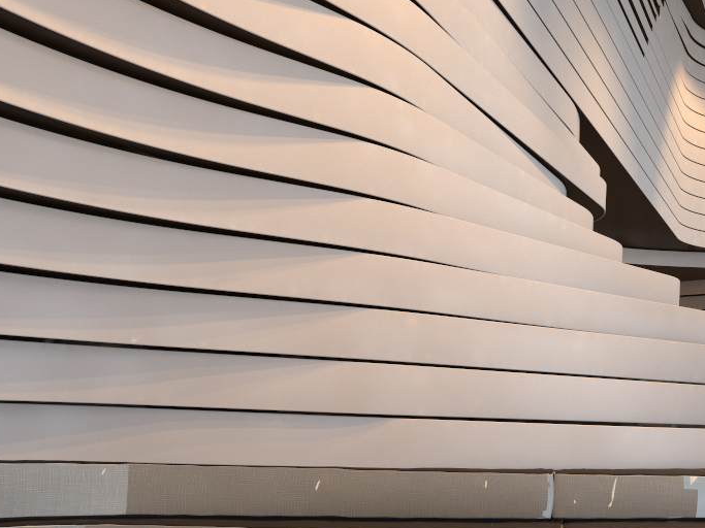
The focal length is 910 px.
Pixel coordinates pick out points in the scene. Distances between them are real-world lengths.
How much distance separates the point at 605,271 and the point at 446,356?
46.9 inches

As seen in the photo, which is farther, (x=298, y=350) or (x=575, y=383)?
(x=575, y=383)

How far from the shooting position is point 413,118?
3.21 m

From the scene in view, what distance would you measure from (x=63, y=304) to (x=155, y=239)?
320 mm

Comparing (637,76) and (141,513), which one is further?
(637,76)

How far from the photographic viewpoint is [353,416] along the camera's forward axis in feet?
10.3

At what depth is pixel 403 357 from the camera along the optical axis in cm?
305

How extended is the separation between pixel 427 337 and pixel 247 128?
93 centimetres

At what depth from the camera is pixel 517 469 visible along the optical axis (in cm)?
314

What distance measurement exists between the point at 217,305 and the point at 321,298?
0.33m

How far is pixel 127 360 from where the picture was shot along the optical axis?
276 cm

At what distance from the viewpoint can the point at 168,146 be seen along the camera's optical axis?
2609mm

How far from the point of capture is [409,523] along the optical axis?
2927mm

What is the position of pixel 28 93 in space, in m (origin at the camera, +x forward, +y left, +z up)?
(2.30, 0.78, 0.41)

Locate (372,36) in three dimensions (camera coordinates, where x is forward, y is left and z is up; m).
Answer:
(3.05, -0.07, 0.73)

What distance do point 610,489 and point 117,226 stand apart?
1904 millimetres

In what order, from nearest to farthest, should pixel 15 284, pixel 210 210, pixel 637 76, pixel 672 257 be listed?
pixel 15 284 → pixel 210 210 → pixel 637 76 → pixel 672 257

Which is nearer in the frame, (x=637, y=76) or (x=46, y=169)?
(x=46, y=169)

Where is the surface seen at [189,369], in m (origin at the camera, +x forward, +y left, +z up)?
(2.82, 0.50, -0.33)

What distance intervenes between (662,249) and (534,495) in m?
7.67

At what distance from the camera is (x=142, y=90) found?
2.57m

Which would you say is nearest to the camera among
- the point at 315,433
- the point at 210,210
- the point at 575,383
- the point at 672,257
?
the point at 210,210

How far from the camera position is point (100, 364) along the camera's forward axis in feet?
8.94
